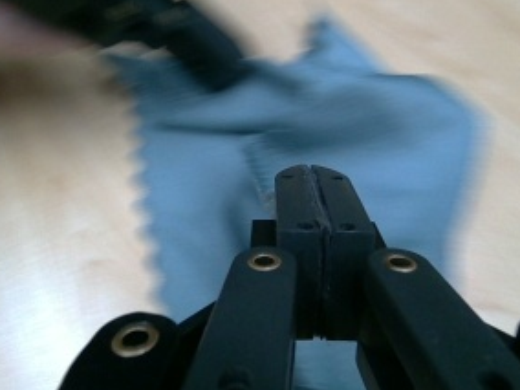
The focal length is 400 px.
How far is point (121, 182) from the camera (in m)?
0.18
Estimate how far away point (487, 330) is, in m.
0.06
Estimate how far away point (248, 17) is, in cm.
24.3
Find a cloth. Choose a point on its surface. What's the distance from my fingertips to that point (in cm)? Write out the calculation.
Where the fingertips would meet: pixel (307, 209), depth ~ 11.2 cm
Cloth: pixel (317, 110), depth ~ 19.1 cm
Forward = object depth - fingertip depth = 19.1 - 11.2 = 7.9 cm
Right of the fingertips ~ 1.1 cm
Down from the fingertips ~ -4.3 cm
Distance = sqrt(forward**2 + right**2 + down**2) = sqrt(7.9**2 + 1.1**2 + (-4.3)**2) = 9.1 cm
